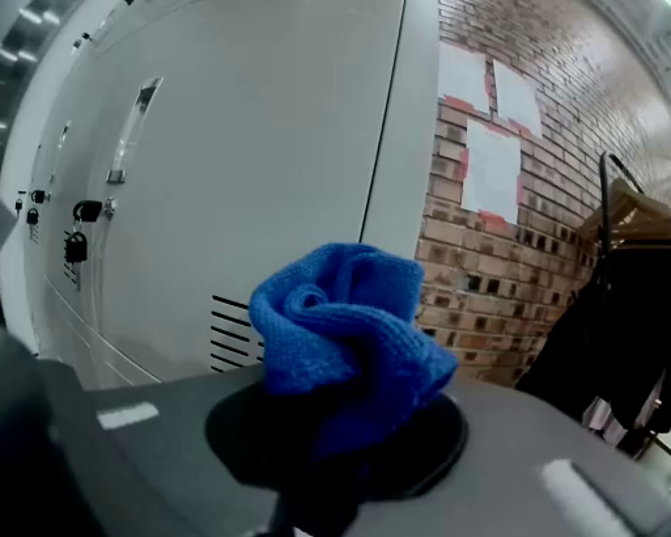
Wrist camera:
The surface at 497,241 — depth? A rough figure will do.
48 centimetres
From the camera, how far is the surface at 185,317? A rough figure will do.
12 centimetres
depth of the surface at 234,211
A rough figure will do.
11 centimetres
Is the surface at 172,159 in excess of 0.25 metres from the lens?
nope
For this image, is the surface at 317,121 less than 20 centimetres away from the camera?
yep
